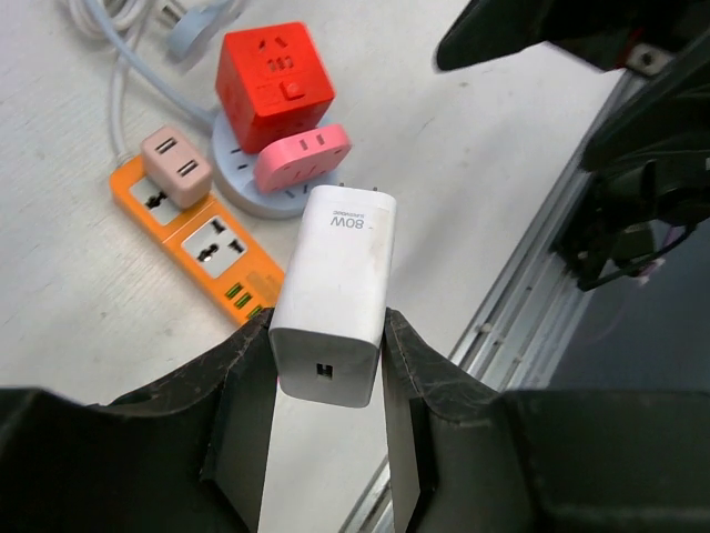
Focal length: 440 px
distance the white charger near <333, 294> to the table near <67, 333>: 25 centimetres.
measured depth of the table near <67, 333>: 29 centimetres.
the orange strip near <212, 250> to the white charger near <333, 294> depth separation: 19 centimetres.
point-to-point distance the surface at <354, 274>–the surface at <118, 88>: 29 centimetres.
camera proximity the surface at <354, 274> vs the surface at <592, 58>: The surface at <354, 274>.
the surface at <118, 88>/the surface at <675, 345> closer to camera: The surface at <118, 88>.
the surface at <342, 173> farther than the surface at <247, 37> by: 11 centimetres.
